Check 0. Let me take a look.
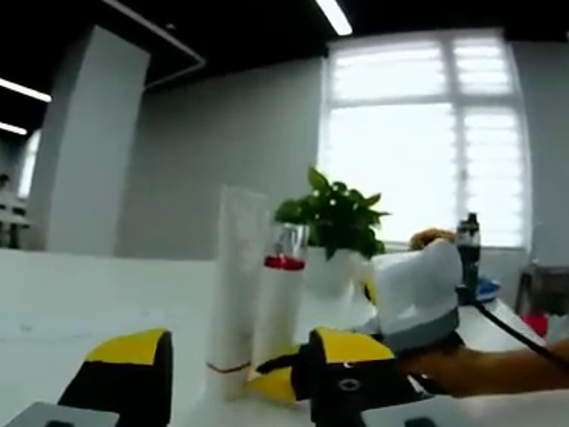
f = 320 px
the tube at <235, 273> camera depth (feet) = 0.9
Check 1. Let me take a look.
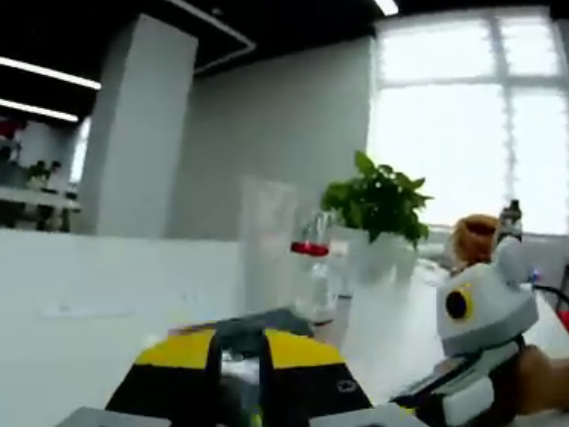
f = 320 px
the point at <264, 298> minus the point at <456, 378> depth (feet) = 0.4
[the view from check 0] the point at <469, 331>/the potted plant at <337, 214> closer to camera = point at <469, 331>
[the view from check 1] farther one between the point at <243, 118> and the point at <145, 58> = point at <243, 118>
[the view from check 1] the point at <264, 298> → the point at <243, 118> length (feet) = 10.4
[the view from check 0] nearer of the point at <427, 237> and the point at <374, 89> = point at <427, 237>
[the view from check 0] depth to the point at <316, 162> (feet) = 8.5
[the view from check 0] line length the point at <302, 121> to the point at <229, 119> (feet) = 2.7
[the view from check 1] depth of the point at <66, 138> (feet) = 13.5
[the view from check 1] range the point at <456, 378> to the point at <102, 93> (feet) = 10.7
